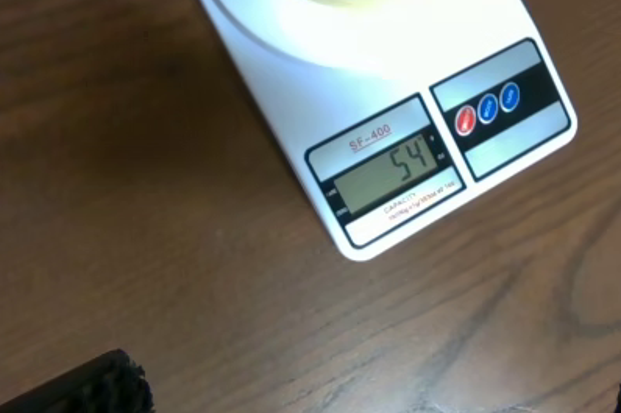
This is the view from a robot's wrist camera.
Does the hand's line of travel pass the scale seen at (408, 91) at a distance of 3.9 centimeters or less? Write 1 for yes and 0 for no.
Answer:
1
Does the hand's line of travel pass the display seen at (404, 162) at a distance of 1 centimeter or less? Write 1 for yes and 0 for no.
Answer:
0
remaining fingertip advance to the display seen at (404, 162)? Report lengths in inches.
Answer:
6.6
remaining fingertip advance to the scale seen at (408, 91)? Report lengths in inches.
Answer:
7.3
